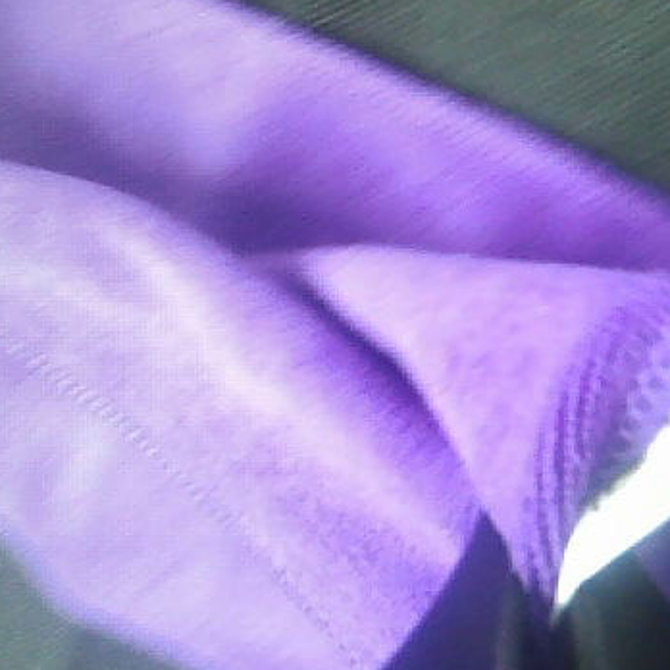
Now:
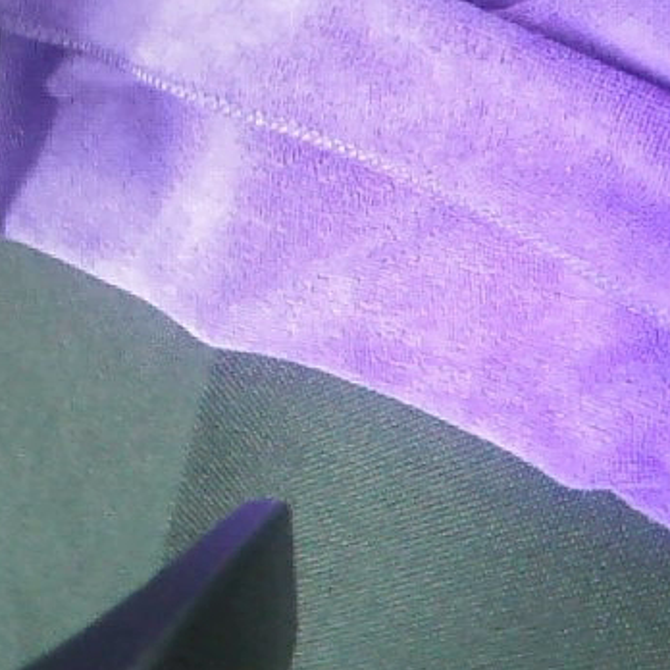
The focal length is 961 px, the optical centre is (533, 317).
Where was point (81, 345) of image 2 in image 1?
out of view
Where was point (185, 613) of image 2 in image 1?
on the gripper
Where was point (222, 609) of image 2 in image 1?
on the gripper
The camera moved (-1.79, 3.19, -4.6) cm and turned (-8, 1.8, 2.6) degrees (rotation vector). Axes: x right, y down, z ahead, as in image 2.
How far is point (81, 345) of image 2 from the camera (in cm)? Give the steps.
Match in image 1: out of view, so can't triangulate
Depth by eye ≈ 30.1 cm
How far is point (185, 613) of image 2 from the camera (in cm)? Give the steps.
Match in image 1: it moves with the camera, so can't triangulate
Depth by eye ≈ 8.8 cm
